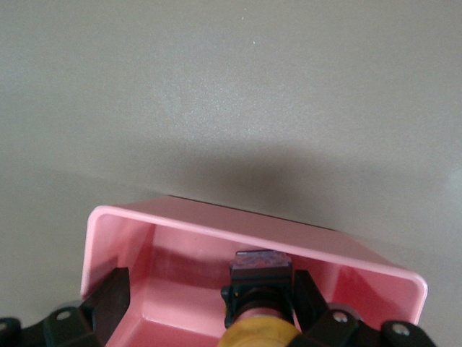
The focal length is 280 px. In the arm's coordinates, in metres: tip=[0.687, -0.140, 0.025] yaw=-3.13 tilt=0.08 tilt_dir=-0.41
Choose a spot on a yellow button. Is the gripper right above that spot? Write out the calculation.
Yellow button: at (258, 333)
Going straight down, the gripper lands at: (219, 259)
Gap right in the picture: about 0.024 m
Gap up in the picture: about 0.002 m
Picture right, in the arm's axes = (cos(yaw), sin(yaw)) = (cos(-3.13), sin(-3.13)) = (-1.000, -0.012)
Picture up, in the arm's axes = (-sin(yaw), cos(yaw)) = (0.012, -1.000)
Move = gap right * picture right + gap up * picture up = 0.024 * (-1.000, -0.012) + 0.002 * (0.012, -1.000) = (-0.024, -0.002) m
Goal = tip + move = (0.687, -0.140) + (-0.024, -0.002) = (0.663, -0.142) m
Distance to move = sqrt((-0.024)^2 + (-0.002)^2) = 0.024 m
Lined up (within 0.02 m)? 0.024 >= 0.02, so no
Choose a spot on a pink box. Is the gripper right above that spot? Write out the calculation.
Pink box: at (115, 221)
Going straight down, the gripper lands at: (219, 259)
Gap right in the picture: about -0.043 m
Gap up in the picture: about 0.040 m
Picture right, in the arm's axes = (cos(yaw), sin(yaw)) = (cos(-3.13), sin(-3.13)) = (-1.000, -0.012)
Picture up, in the arm's axes = (-sin(yaw), cos(yaw)) = (0.012, -1.000)
Move = gap right * picture right + gap up * picture up = -0.043 * (-1.000, -0.012) + 0.040 * (0.012, -1.000) = (0.043, -0.039) m
Goal = tip + move = (0.687, -0.140) + (0.043, -0.039) = (0.730, -0.179) m
Distance to move = sqrt(0.043^2 + (-0.039)^2) = 0.058 m
Lined up (within 0.02 m)? 0.058 >= 0.02, so no
